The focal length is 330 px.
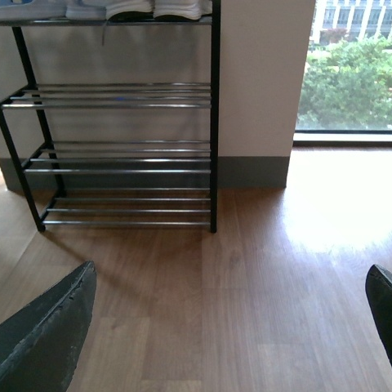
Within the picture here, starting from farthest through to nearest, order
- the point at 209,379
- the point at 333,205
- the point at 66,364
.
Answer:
the point at 333,205 → the point at 209,379 → the point at 66,364

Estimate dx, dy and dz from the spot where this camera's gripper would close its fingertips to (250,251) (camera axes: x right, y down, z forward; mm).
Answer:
(131, 122, 743)

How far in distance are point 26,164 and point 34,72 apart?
26.0cm

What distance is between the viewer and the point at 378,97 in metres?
1.362

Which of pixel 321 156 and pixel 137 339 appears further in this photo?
pixel 321 156

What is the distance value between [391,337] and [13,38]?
107.6 centimetres

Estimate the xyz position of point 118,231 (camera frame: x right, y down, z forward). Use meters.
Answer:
(-0.218, 0.101, 0.929)

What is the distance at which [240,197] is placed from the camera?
1.081 meters

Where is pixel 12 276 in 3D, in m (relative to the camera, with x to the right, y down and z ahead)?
(-0.439, 0.193, 0.783)

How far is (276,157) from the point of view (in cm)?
108.0

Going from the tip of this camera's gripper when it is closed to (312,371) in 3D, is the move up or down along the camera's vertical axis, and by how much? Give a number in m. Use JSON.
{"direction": "down", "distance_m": 0.297}

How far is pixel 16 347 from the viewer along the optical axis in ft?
0.211

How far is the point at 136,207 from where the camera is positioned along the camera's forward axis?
1033mm

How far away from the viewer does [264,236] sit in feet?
2.946

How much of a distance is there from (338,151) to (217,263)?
2.922 feet

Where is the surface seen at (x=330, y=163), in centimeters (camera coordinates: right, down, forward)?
(54.1, -13.0, 129.1)

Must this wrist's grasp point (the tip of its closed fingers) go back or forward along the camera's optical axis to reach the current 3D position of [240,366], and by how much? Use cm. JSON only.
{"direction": "forward", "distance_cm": 49.3}

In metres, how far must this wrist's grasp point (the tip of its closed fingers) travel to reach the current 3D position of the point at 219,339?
0.599

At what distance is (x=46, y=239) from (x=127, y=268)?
26.9 centimetres

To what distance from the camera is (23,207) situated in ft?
3.423

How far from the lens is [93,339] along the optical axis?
0.646m

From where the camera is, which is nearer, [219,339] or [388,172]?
[219,339]

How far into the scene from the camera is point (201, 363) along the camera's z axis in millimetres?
599

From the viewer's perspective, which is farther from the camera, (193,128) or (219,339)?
(193,128)

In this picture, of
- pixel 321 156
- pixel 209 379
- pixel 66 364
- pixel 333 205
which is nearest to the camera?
pixel 66 364

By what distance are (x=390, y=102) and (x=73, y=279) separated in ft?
5.278

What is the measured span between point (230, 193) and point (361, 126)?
75.3 cm
